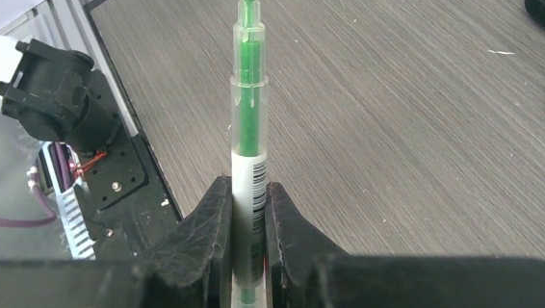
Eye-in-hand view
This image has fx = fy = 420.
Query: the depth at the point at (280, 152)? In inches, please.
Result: Looks like 17.7in.
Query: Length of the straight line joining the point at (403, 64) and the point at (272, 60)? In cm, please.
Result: About 15.2cm, straight-line.
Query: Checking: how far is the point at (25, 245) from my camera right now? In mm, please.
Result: It's 489mm away.
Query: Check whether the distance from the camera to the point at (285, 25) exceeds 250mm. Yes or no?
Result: yes
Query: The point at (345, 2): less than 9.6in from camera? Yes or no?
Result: no
